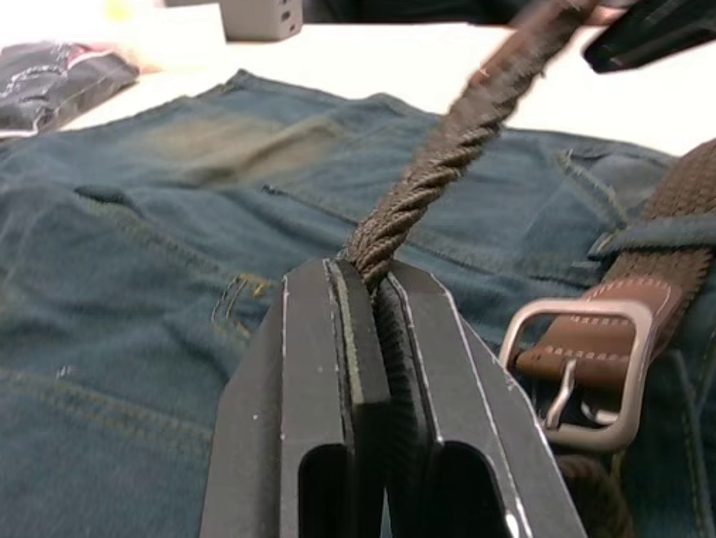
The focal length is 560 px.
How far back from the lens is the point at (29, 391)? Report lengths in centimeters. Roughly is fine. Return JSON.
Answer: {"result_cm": 20}
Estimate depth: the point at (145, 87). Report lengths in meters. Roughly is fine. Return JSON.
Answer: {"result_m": 0.63}
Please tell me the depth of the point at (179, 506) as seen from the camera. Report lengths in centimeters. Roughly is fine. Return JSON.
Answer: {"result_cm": 16}
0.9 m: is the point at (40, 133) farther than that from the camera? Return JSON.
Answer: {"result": false}
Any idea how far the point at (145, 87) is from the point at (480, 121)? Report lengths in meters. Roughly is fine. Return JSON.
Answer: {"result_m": 0.63}
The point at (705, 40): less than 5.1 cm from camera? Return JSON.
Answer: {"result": false}
